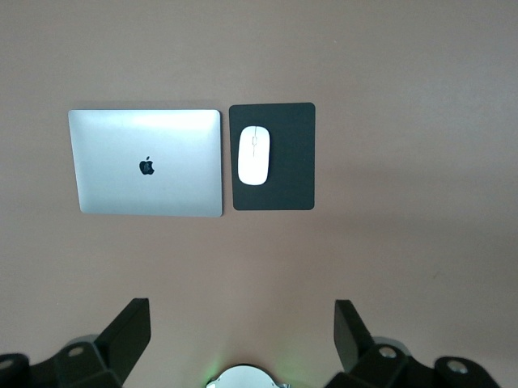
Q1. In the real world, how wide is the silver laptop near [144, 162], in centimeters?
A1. 21.1 centimeters.

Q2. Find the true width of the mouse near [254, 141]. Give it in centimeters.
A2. 5.9 centimeters.

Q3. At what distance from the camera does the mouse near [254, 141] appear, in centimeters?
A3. 60.0 centimeters.

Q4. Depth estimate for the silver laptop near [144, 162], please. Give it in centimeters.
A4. 62.7 centimeters.

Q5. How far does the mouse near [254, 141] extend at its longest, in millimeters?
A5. 112 millimeters.

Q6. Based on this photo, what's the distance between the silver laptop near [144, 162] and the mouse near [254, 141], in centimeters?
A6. 22.6 centimeters.

